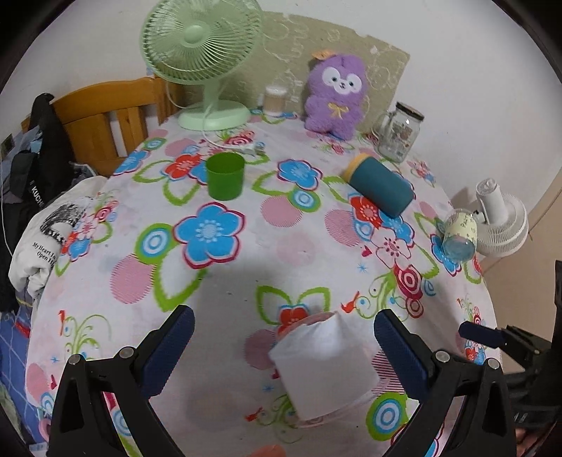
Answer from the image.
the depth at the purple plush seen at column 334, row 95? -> 37.2cm
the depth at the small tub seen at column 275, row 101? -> 43.3cm
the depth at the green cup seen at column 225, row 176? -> 23.9cm
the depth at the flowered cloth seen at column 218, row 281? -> 20.6cm
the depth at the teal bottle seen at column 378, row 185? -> 29.0cm
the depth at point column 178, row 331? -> 8.9cm
